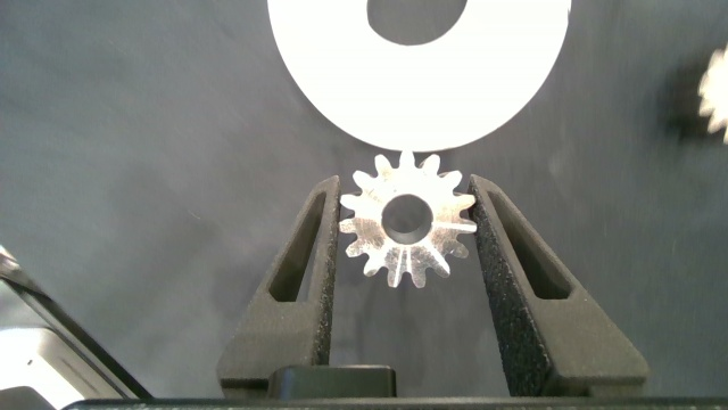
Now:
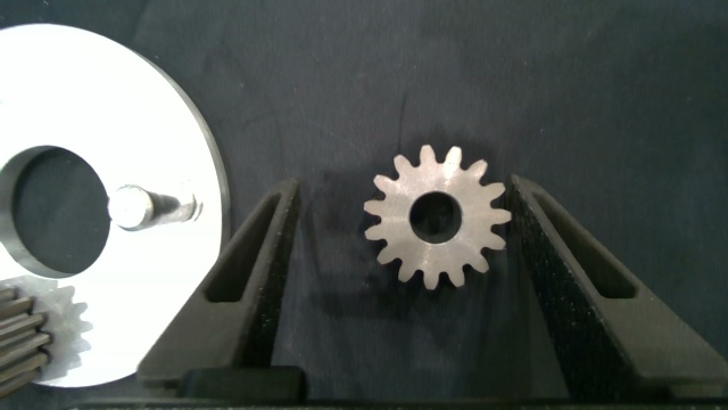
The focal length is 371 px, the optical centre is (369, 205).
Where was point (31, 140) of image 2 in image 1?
out of view
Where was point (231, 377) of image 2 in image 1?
on the gripper
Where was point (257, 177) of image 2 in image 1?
[580, 36]
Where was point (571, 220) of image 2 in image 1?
on the gripper
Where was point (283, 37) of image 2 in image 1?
out of view
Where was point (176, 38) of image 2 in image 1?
out of view
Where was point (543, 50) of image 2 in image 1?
out of view
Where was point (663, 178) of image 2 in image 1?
out of view
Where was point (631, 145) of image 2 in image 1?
out of view
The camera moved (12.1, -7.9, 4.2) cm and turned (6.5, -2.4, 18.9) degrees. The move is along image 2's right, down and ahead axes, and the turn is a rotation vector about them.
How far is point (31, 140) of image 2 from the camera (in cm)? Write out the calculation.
In image 1: out of view, so can't triangulate
Estimated depth ≈ 13.8 cm
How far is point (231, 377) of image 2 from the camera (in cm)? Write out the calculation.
In image 1: it moves with the camera, so can't triangulate
Estimated depth ≈ 6.2 cm
